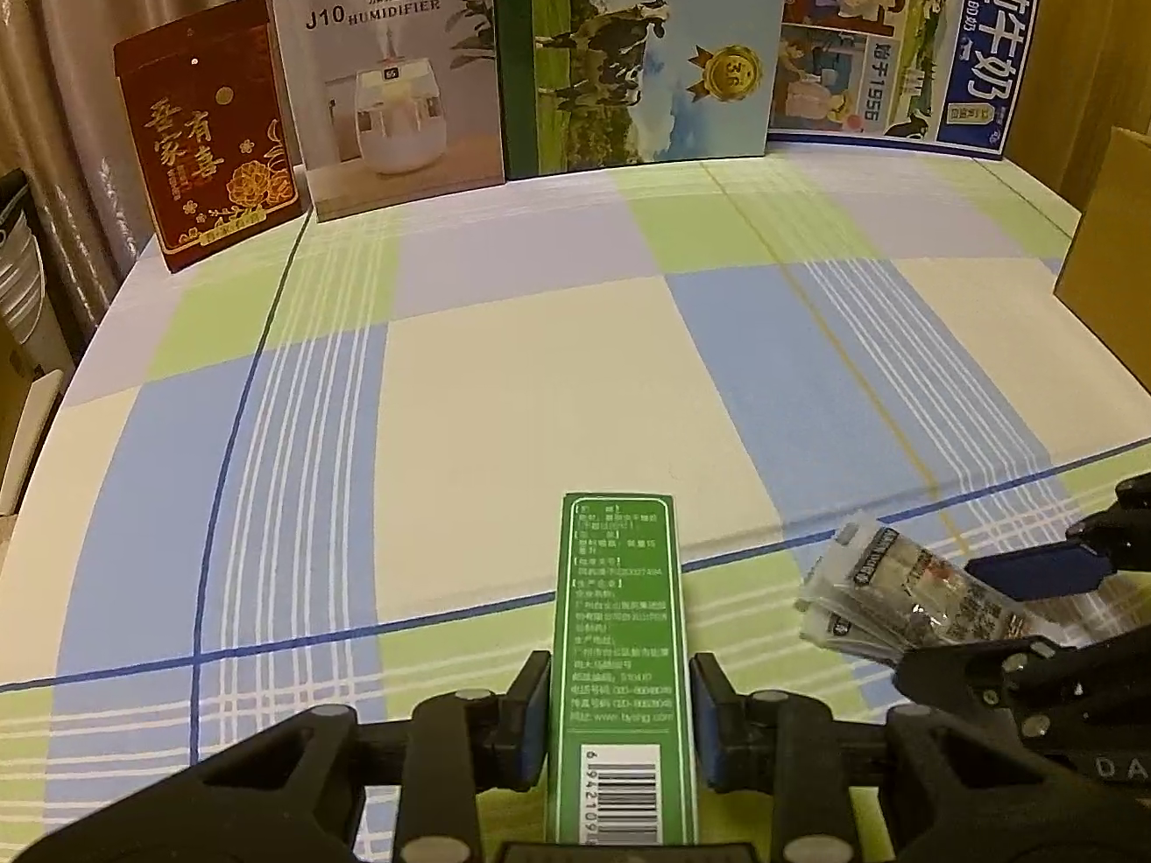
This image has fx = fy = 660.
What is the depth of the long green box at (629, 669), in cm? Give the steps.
Physical span ≈ 2.9 cm
Edge pixels: (552, 669), (685, 669)
Span in pixels = 685 - 552 = 133 px
Depth = focal length * physical span / span in pixels = 660 * 2.9 / 133 = 14.4 cm
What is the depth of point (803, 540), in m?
0.233
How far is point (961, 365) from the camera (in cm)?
30.1
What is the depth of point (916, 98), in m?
0.459
